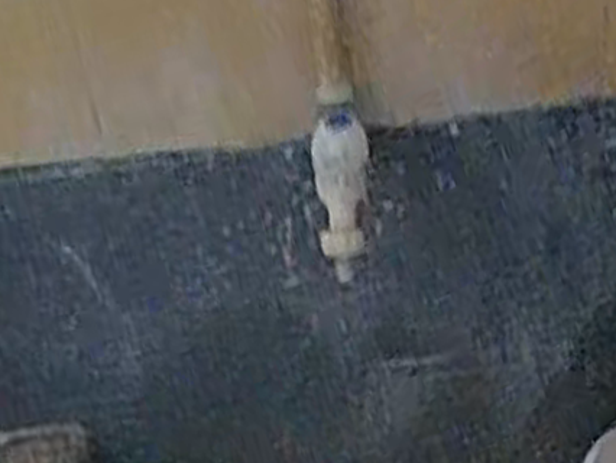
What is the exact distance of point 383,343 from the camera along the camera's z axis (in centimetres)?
115.2

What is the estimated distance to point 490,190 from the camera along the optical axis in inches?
41.03

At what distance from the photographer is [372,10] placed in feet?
3.277

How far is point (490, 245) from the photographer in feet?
3.598

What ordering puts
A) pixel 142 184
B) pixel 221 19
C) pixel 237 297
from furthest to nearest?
pixel 237 297 → pixel 142 184 → pixel 221 19

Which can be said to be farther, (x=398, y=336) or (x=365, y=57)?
(x=398, y=336)

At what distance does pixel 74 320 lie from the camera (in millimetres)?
1109

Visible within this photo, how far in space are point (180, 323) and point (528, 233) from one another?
349 millimetres

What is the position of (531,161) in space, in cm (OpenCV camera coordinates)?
(19.9, -6.2, 102.5)

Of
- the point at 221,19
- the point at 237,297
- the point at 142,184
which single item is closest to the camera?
the point at 221,19

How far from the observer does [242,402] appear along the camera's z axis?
3.906 ft

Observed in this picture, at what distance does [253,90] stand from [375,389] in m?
0.383

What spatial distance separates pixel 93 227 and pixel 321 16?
0.275m

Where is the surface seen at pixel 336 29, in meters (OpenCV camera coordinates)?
(0.024, -0.165, 0.967)

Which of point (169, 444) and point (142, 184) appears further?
point (169, 444)

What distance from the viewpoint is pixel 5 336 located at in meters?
1.104

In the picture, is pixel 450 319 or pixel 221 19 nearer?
pixel 221 19

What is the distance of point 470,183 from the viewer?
1.031m

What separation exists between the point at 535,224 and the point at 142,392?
433mm

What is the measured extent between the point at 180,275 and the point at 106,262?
0.069m

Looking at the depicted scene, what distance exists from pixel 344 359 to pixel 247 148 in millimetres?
274

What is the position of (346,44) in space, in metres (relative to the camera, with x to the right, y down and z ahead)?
(0.033, -0.158, 0.997)

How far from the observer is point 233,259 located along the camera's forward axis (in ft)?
3.560
